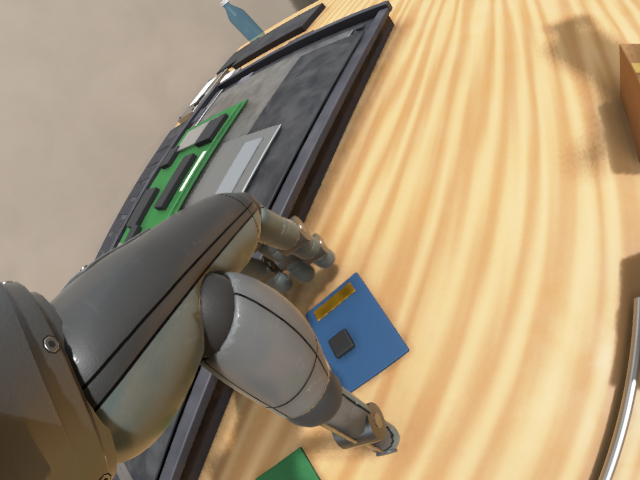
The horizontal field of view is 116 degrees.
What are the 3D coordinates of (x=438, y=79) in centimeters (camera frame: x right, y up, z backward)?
(13.2, 17.8, -30.2)

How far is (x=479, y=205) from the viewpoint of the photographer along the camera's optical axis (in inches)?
8.14

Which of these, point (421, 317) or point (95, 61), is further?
point (95, 61)

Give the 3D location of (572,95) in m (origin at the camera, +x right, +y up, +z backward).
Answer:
(0.219, 0.125, -0.191)

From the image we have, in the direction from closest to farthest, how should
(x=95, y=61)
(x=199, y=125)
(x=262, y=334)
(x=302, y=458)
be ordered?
1. (x=262, y=334)
2. (x=302, y=458)
3. (x=199, y=125)
4. (x=95, y=61)

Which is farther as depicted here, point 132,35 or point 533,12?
point 132,35

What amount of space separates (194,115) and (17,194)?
2.305ft

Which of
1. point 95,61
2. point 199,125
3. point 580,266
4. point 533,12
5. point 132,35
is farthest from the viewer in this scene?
point 132,35

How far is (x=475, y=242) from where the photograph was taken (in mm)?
196

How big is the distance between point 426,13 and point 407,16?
40mm

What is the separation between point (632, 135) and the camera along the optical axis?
141 mm

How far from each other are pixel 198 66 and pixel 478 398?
1.46 meters

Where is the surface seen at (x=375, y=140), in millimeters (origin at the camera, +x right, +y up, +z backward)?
(57, 103, -311)

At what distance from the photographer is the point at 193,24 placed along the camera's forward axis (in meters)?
1.10

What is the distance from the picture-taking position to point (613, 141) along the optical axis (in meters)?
0.15

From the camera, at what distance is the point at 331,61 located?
1.322 ft

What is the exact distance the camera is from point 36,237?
755 millimetres

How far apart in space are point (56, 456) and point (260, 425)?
8.77 inches

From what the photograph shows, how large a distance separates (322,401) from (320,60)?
1.531 feet

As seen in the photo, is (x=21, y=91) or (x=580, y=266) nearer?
(x=580, y=266)

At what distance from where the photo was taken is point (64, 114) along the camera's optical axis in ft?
2.57

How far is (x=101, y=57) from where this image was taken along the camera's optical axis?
0.84 metres

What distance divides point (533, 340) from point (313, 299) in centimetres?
16.9
